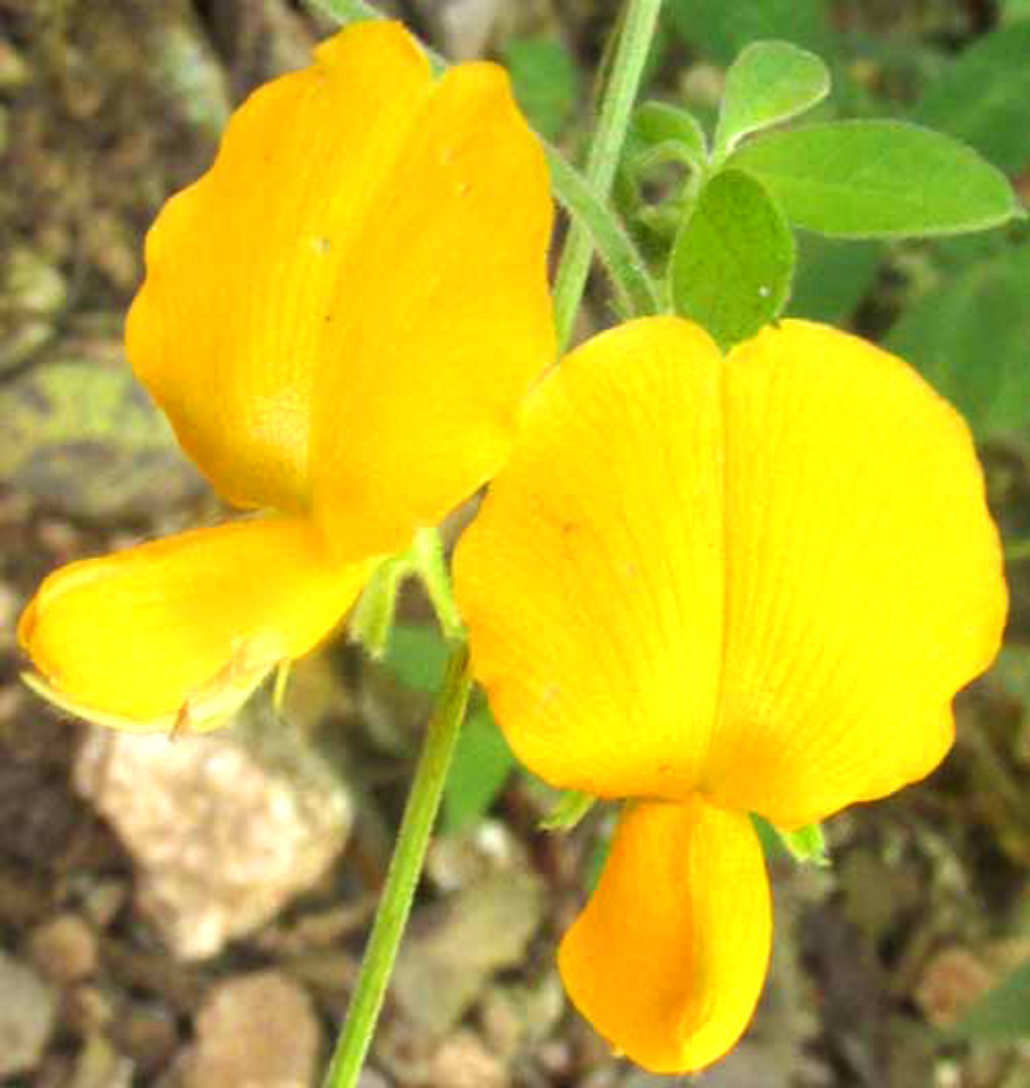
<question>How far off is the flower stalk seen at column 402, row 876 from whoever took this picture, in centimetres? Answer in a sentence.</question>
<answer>From the lens, the flower stalk seen at column 402, row 876 is about 13.2 centimeters away.</answer>
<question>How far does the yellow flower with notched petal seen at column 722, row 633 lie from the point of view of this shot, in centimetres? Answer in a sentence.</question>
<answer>The yellow flower with notched petal seen at column 722, row 633 has a depth from the camera of 12.9 centimeters.</answer>
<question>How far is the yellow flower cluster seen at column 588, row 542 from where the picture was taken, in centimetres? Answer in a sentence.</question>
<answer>From where the picture was taken, the yellow flower cluster seen at column 588, row 542 is about 12.5 centimeters away.</answer>
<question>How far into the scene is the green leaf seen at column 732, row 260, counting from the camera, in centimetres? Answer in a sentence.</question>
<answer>In camera coordinates, the green leaf seen at column 732, row 260 has a depth of 13.0 centimeters.</answer>
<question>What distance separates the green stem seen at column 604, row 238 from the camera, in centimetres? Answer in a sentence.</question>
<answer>The distance from the camera to the green stem seen at column 604, row 238 comes out to 13.3 centimeters.</answer>
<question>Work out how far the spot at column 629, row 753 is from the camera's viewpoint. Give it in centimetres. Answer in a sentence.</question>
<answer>The image puts the spot at column 629, row 753 at a depth of 13.1 centimeters.</answer>
